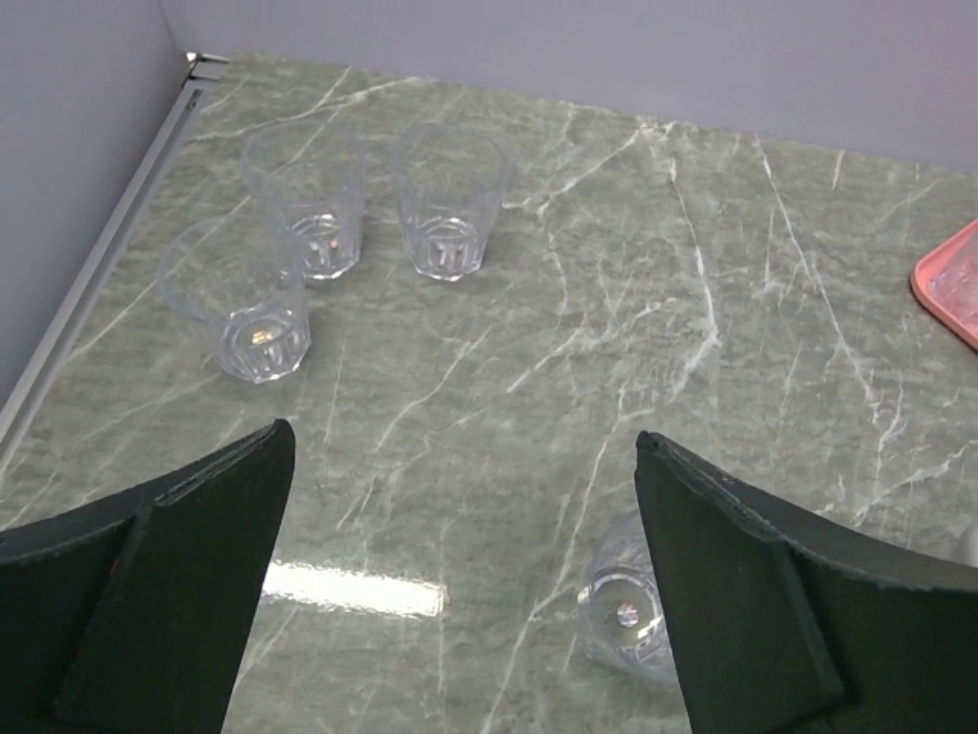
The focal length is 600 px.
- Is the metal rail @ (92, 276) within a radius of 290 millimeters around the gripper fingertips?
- nope
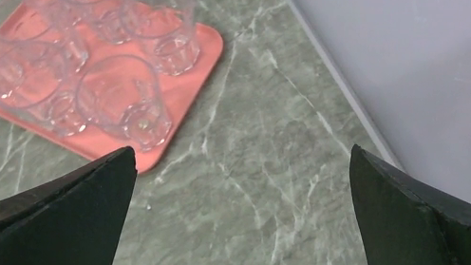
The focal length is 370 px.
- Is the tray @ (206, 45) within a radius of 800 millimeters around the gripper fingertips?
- yep
